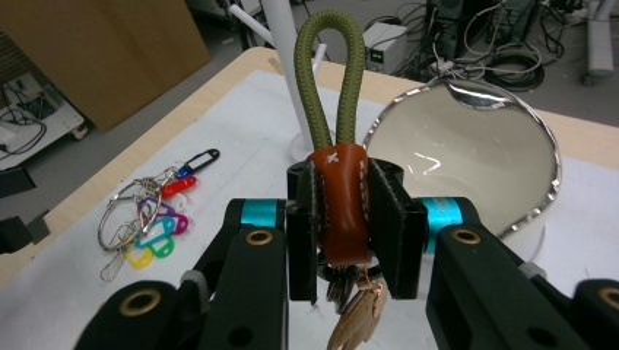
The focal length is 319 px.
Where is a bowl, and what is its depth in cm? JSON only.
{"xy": [468, 160], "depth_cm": 26.8}
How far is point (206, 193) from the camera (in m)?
0.370
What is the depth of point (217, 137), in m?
0.429
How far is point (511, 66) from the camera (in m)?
1.323
